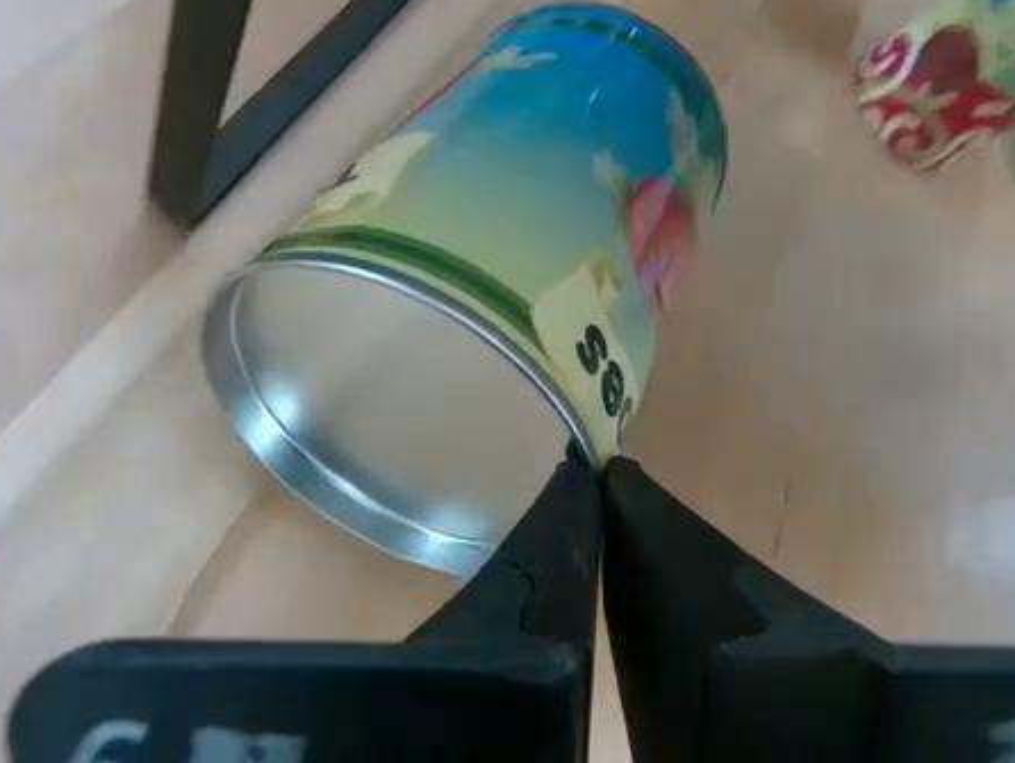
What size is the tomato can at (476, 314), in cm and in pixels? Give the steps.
True size ≈ 12.1 cm
Edges: (291, 488), (713, 93)
Size in pixels = √((713 - 291)² + (488 - 93)²) = 578 px
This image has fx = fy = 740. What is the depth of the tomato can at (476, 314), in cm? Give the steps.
Depth = focal length × true size / size in pixels = 740 × 12.1 / 578 = 15.5 cm
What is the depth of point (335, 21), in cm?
20.1
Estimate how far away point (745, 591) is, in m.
0.066
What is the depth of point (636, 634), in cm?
8.1
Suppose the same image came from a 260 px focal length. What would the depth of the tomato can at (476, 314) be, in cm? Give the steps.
Depth = focal length × true size / size in pixels = 260 × 12.1 / 578 = 5.4 cm
